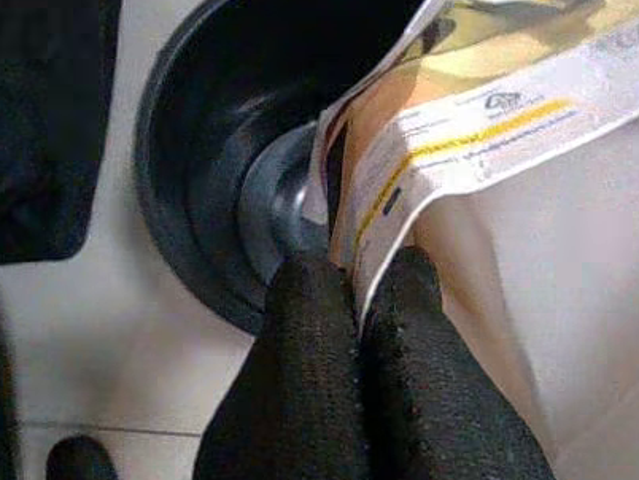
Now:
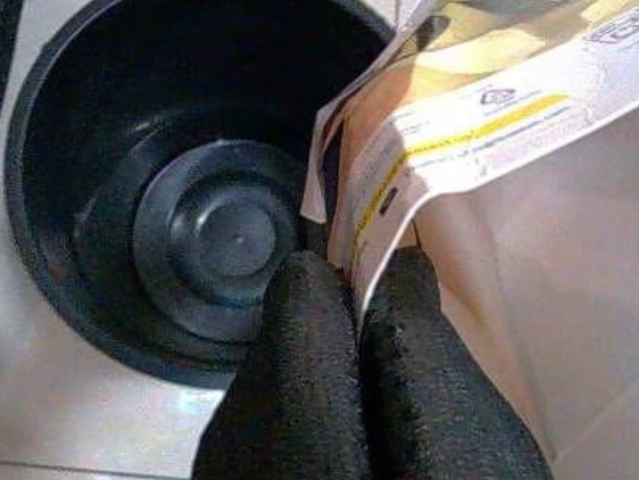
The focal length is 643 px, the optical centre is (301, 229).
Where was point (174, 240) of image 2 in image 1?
[276, 217]
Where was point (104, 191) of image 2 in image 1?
[211, 181]
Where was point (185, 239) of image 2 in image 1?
[286, 215]
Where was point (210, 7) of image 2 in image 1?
[299, 2]
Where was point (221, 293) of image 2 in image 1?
hidden
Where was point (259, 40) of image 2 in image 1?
[347, 28]
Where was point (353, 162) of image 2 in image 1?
on the gripper
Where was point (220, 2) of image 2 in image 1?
out of view
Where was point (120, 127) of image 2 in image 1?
[222, 121]
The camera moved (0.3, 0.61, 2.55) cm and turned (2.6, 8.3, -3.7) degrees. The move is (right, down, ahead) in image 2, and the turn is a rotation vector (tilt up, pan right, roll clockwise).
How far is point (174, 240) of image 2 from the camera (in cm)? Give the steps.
In image 1: (276, 217)
Lens distortion: small
Corrected for the turn = (276, 217) rotated by (-2.6, -8.3, 3.7) degrees = (181, 242)
Disparity in x = 181 − 174 = 7 px, too small to triangulate
Estimated depth ≈ 59.9 cm
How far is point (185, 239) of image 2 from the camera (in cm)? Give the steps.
In image 1: (286, 215)
Lens distortion: small
Corrected for the turn = (286, 215) rotated by (-2.6, -8.3, 3.7) degrees = (192, 240)
Disparity in x = 192 − 185 = 7 px, too small to triangulate
Estimated depth ≈ 60.2 cm
